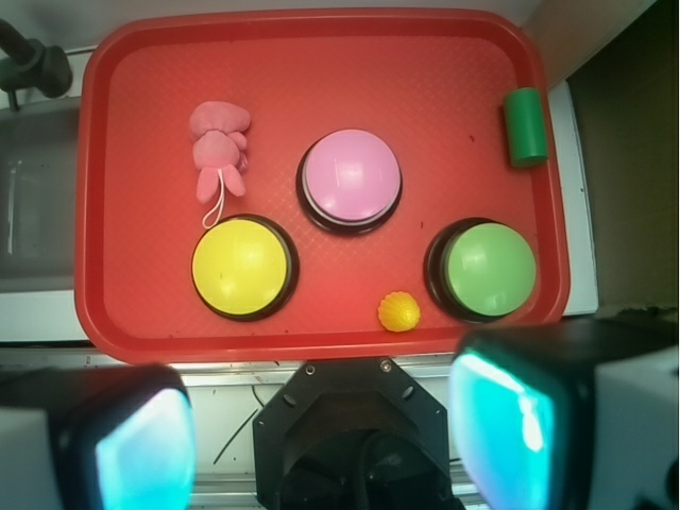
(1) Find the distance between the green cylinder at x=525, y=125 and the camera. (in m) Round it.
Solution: approximately 0.28 meters
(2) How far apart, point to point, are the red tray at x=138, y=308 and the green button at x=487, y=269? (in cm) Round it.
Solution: approximately 28 centimeters
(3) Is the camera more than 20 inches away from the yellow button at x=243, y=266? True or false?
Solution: false
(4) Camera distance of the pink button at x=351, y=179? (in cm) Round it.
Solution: approximately 26 centimeters
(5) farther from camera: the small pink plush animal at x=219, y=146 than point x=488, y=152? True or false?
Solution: false
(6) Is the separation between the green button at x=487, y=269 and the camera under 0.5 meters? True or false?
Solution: true
